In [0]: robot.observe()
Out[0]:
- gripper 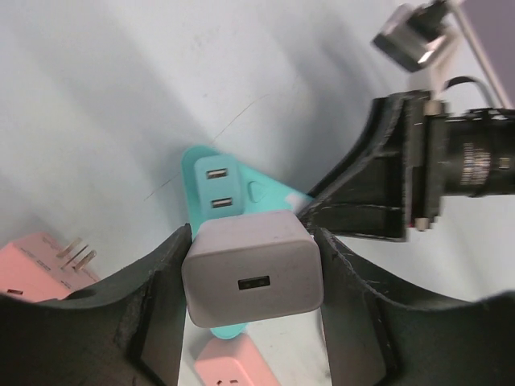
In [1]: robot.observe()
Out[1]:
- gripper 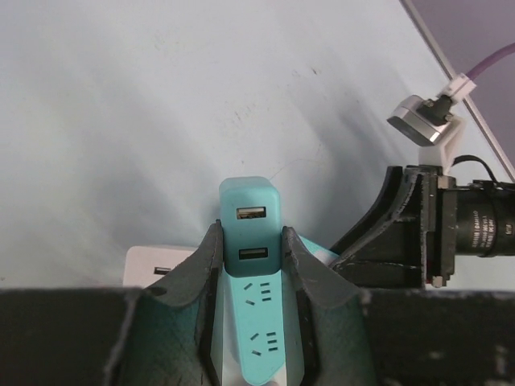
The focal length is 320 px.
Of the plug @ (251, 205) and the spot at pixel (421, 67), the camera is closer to the plug @ (251, 205).
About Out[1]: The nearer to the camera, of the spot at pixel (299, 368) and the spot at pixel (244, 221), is the spot at pixel (299, 368).
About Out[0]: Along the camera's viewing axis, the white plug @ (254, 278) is twelve centimetres out.
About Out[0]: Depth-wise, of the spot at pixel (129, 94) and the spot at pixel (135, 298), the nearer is the spot at pixel (135, 298).
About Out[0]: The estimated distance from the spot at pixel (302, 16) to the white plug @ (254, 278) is twenty-seven centimetres.
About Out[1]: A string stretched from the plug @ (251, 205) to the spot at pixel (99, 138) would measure nineteen centimetres.
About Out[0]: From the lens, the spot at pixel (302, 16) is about thirty centimetres away.
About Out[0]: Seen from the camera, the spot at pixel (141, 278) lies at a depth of nine centimetres.
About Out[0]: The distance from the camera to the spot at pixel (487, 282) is thirty-eight centimetres.
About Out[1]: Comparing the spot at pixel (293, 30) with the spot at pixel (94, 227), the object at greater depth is the spot at pixel (293, 30).
